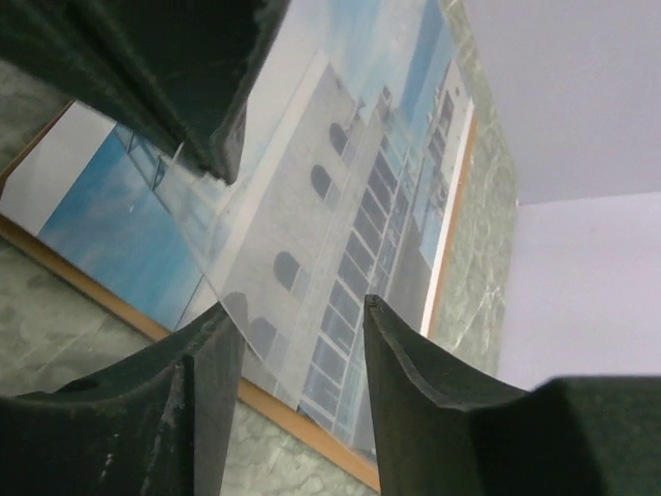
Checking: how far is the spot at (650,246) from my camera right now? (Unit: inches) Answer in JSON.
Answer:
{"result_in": 24.5}
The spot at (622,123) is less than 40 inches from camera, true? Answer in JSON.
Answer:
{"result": true}
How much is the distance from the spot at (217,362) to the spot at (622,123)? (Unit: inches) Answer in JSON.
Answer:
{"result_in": 25.9}
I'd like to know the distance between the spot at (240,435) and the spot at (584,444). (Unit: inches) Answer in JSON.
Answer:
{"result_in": 7.6}
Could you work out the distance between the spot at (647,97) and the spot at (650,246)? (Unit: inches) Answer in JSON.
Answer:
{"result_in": 8.0}
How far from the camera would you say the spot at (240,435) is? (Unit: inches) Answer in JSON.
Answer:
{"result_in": 7.9}
